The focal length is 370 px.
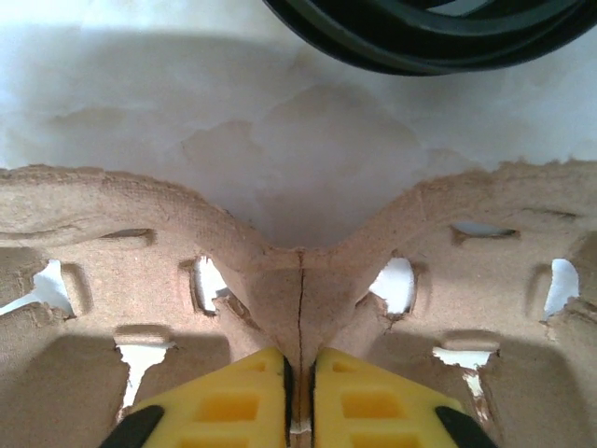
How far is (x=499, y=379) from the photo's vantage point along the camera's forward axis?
108 millimetres

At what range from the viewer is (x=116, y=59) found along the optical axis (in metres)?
0.099

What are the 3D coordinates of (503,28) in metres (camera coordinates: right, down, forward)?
(0.036, -0.035, 0.064)

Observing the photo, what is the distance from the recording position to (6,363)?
0.338 ft

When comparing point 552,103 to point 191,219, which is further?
point 552,103

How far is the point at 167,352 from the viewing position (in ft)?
0.388

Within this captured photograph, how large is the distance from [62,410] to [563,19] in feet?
0.501

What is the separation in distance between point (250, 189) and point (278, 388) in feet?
0.198

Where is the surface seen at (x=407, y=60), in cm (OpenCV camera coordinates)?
(2.0, -3.1, 6.8)

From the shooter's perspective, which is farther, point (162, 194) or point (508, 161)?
point (508, 161)

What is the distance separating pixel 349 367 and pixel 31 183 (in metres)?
0.075

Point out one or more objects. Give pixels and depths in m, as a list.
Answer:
- pulp tray (141, 215): 0.076 m

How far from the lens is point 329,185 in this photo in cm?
11.0

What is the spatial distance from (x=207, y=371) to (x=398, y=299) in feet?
0.205

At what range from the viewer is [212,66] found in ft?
0.326

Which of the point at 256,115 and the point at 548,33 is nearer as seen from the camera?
the point at 548,33

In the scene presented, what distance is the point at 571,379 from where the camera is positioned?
10.2 cm

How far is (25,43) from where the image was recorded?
0.098m
